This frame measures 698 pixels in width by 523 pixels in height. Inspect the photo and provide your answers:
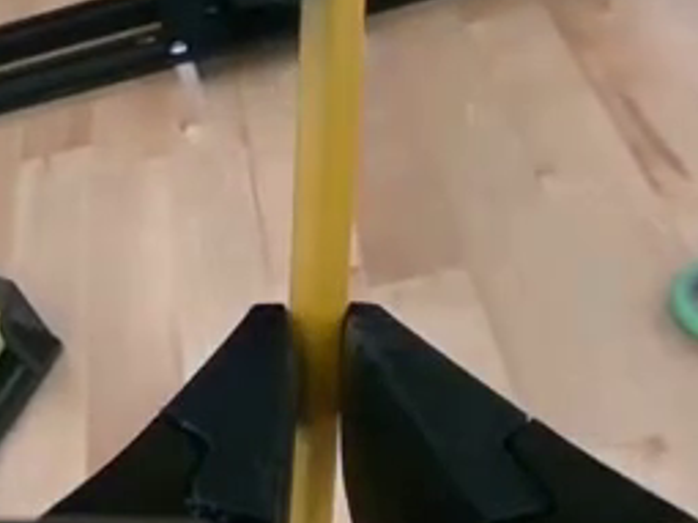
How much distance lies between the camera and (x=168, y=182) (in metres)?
0.490

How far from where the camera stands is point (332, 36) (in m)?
0.094

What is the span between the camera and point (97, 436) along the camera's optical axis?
39.9 centimetres

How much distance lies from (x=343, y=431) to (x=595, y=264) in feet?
1.108

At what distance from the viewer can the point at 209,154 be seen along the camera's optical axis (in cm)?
49.7

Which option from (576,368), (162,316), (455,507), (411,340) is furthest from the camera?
(162,316)

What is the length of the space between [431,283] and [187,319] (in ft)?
0.387

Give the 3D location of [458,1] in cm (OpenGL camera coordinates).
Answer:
(6.6, 16.0, -54.5)

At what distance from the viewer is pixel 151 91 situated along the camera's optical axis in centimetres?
54.0

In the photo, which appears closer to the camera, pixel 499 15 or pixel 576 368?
pixel 576 368

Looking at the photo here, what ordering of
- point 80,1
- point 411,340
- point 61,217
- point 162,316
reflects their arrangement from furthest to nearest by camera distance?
point 80,1 > point 61,217 > point 162,316 > point 411,340

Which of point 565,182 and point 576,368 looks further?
point 565,182

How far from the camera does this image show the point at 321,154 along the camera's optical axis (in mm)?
98

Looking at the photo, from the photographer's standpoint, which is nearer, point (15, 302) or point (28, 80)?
point (15, 302)

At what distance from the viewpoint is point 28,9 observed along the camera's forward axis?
605 mm

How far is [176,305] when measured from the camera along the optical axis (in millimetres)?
437

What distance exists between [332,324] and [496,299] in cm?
31.6

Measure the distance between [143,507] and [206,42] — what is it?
1.651ft

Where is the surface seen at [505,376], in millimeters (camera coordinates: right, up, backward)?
(64, -48, -390)

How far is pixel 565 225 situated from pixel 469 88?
10.7cm

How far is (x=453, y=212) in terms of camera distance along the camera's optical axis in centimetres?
44.6

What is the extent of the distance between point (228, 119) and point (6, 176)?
14.0cm

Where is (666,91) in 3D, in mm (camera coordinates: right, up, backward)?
(161, 88, -473)
